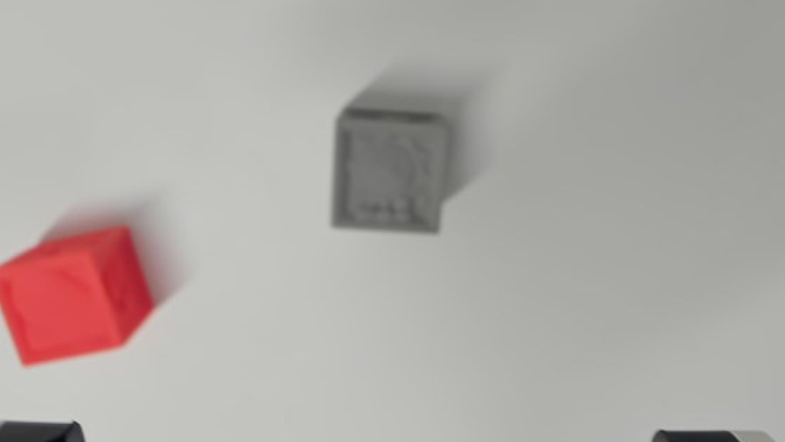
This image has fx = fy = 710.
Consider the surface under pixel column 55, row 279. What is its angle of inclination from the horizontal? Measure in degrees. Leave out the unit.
1

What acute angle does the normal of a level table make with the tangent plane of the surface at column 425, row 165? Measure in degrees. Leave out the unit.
86

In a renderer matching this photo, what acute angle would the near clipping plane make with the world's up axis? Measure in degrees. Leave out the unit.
76

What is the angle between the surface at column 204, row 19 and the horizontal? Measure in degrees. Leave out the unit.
0

